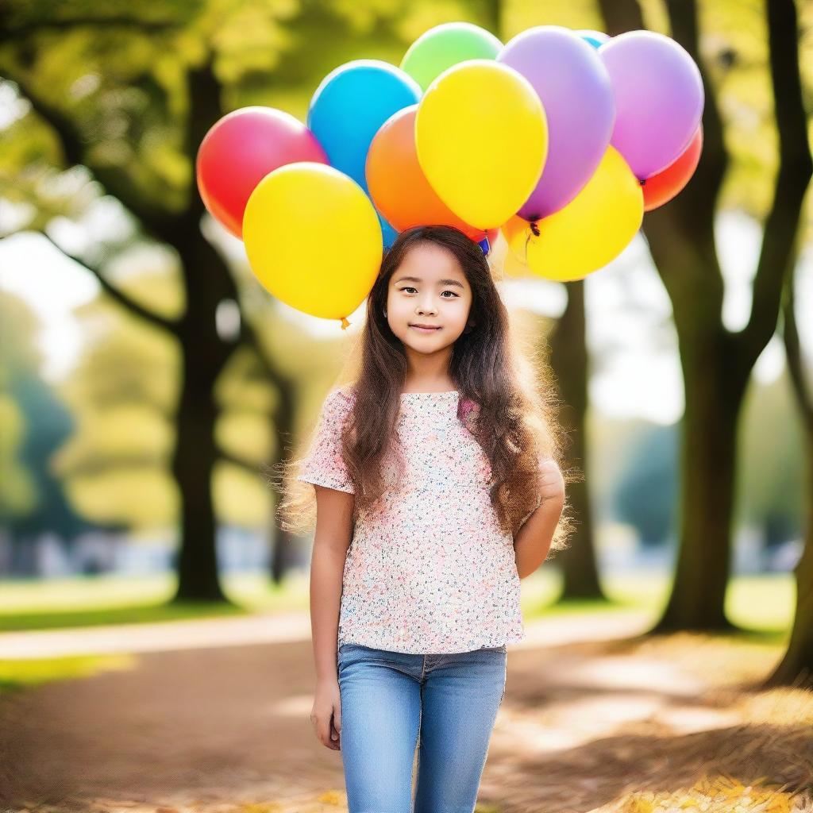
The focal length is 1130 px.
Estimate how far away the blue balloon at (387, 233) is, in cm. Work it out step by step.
Endpoints: (379, 213), (385, 252)
Real size: about 11.7 cm
Apparent size = sqrt((385 - 379)^2 + (252 - 213)^2) = 39 px
Depth = focal length * real size / apparent size = 1130 * 11.7 / 39 = 339.0 cm
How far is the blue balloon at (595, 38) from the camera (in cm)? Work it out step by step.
Endpoints: (577, 30), (604, 44)
Real size: about 9.7 cm
Apparent size = sqrt((604 - 577)^2 + (44 - 30)^2) = 30 px
Depth = focal length * real size / apparent size = 1130 * 9.7 / 30 = 365.4 cm
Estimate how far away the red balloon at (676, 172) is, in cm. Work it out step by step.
Endpoints: (700, 125), (644, 211)
Real size: about 34.1 cm
Apparent size = sqrt((700 - 644)^2 + (211 - 125)^2) = 103 px
Depth = focal length * real size / apparent size = 1130 * 34.1 / 103 = 374.1 cm
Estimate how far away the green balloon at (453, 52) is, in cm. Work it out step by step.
Endpoints: (403, 70), (489, 32)
Real size: about 30.1 cm
Apparent size = sqrt((489 - 403)^2 + (70 - 32)^2) = 94 px
Depth = focal length * real size / apparent size = 1130 * 30.1 / 94 = 361.8 cm
